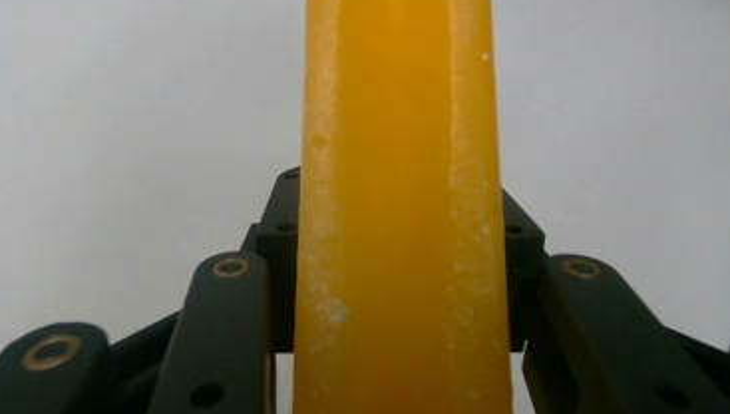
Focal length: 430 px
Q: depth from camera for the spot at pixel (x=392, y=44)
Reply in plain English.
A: The depth is 7.9 cm.
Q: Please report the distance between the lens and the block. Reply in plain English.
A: Somewhere near 7.6 cm.
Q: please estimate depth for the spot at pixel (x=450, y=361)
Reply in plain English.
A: It's 6.9 cm away.
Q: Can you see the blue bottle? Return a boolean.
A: False
